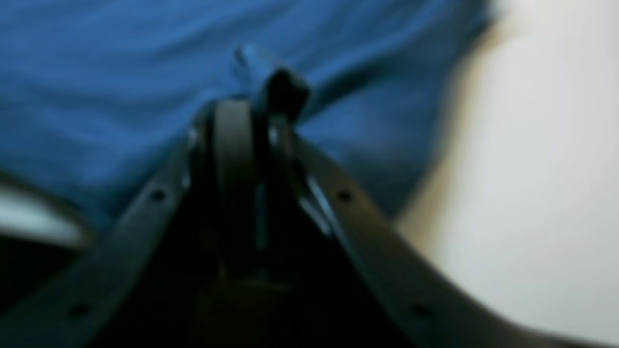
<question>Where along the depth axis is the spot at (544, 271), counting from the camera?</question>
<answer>18.5 centimetres</answer>
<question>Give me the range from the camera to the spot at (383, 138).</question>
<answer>20.7 centimetres</answer>
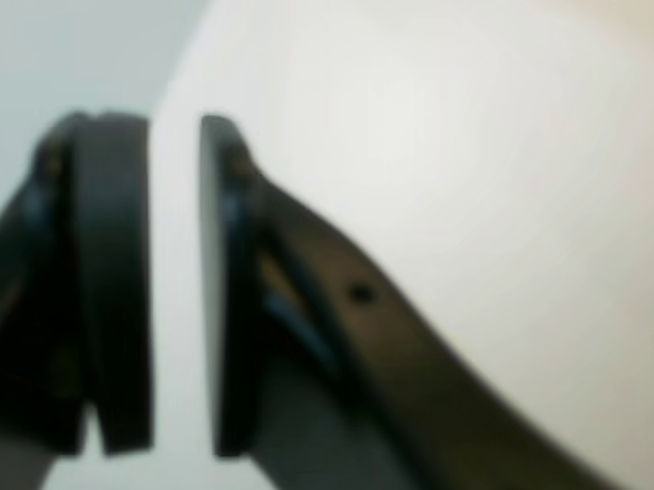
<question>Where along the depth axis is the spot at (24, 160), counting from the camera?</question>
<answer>25.2 centimetres</answer>
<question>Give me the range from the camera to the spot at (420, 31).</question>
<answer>38.7 centimetres</answer>
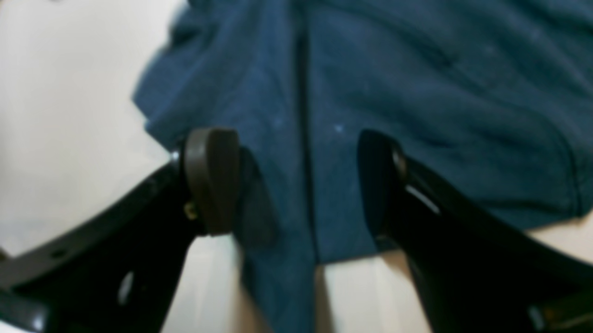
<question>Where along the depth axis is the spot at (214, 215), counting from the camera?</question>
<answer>8.4 centimetres</answer>
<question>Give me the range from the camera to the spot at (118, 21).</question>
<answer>14.0 centimetres</answer>
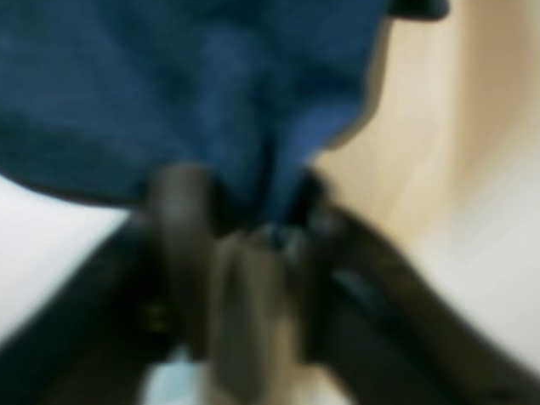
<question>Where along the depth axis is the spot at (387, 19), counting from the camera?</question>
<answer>12.9 centimetres</answer>
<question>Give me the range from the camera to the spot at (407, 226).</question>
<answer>11.8 centimetres</answer>
